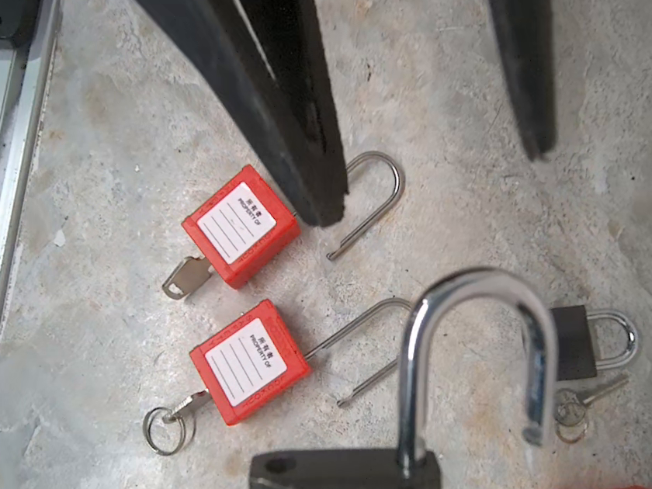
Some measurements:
| viewer distance to the point at <16, 266> | 29.1 cm |
| distance to the point at <594, 445> minus distance to the point at <355, 466> | 15.1 cm |
| the point at <114, 461> camera distance | 26.3 cm |
| the point at <370, 183> depth (from camera) | 27.9 cm |
| distance camera to the point at <296, 232> | 27.0 cm |
| viewer distance to the point at <257, 234> | 25.8 cm |
